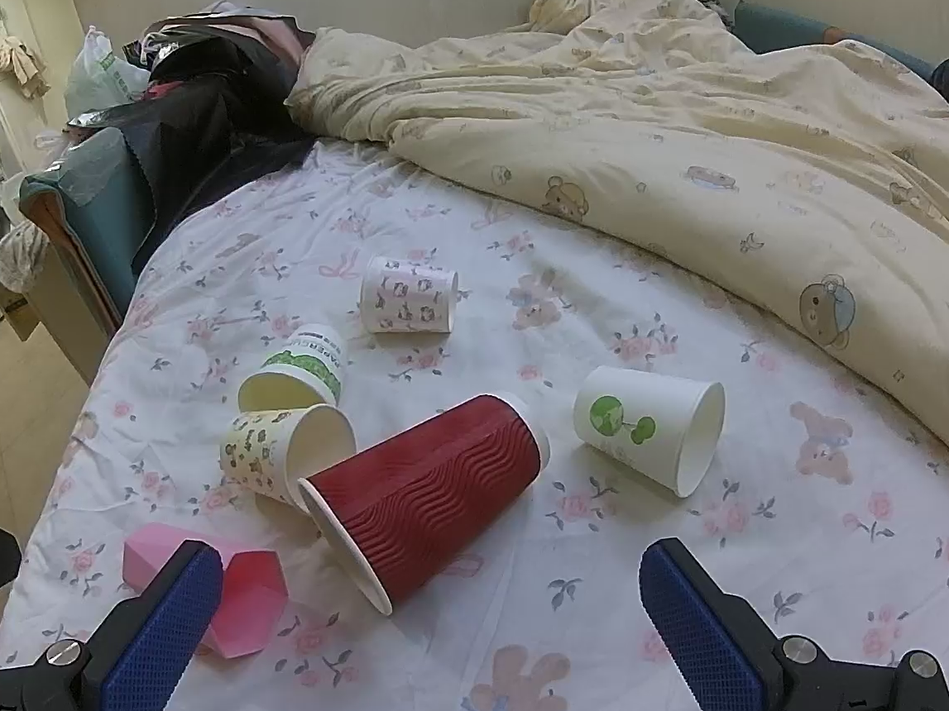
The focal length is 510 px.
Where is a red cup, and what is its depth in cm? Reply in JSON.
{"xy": [403, 504], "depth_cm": 24.3}
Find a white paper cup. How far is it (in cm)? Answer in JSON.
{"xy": [660, 426], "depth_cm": 26.3}
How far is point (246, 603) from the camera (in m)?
0.257
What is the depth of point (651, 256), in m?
0.443
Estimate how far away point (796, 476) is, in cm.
26.3
